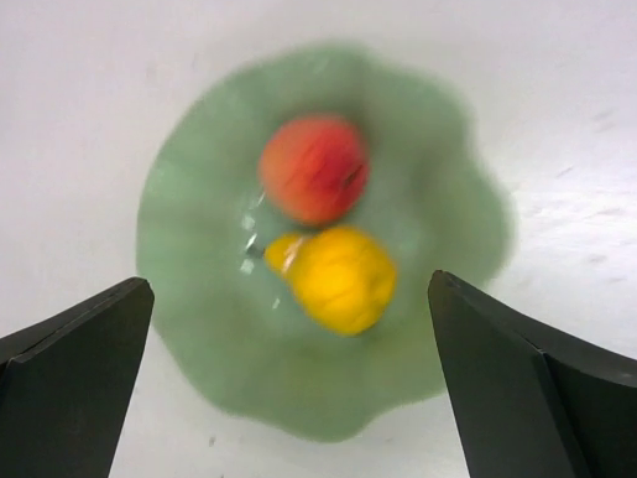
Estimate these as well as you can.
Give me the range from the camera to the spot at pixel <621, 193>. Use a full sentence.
The spot at pixel <621, 193> lies at roughly 29.0 centimeters from the camera.
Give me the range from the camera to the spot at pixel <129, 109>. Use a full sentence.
The spot at pixel <129, 109> lies at roughly 40.6 centimeters from the camera.
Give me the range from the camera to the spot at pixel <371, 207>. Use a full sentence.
The spot at pixel <371, 207> lies at roughly 32.9 centimeters from the camera.
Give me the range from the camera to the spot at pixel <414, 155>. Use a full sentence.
The spot at pixel <414, 155> lies at roughly 29.4 centimeters from the camera.
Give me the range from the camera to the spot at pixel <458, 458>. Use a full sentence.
The spot at pixel <458, 458> lies at roughly 30.4 centimeters from the camera.
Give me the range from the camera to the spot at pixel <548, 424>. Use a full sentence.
The spot at pixel <548, 424> lies at roughly 7.7 centimeters from the camera.
